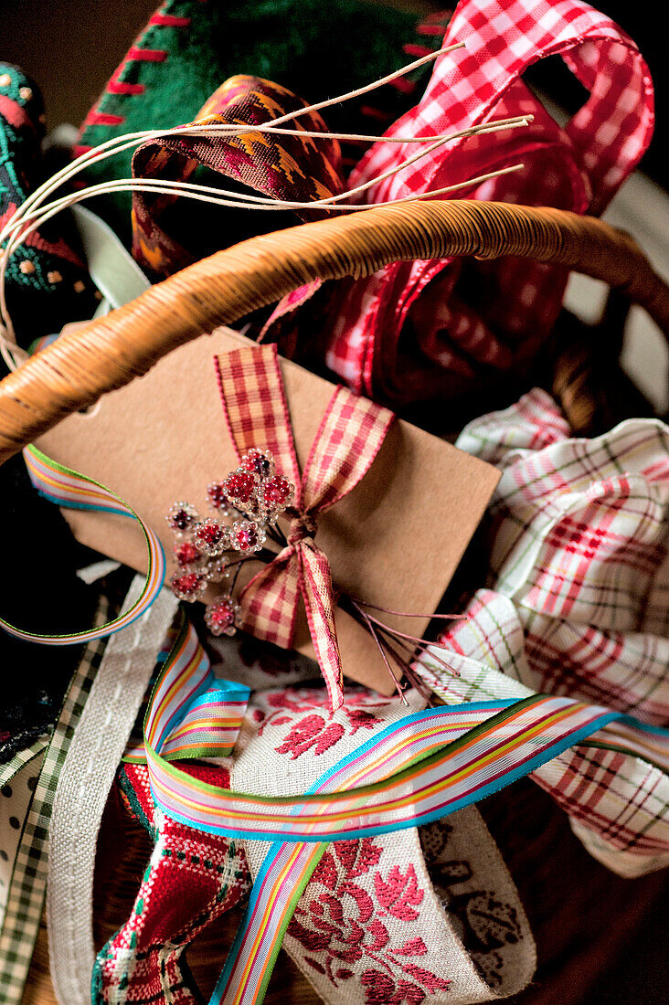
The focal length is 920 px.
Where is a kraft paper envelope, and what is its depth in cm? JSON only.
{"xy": [355, 534], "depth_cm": 23.2}
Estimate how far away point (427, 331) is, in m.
0.252
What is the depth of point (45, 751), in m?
0.219
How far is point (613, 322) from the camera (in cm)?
30.4
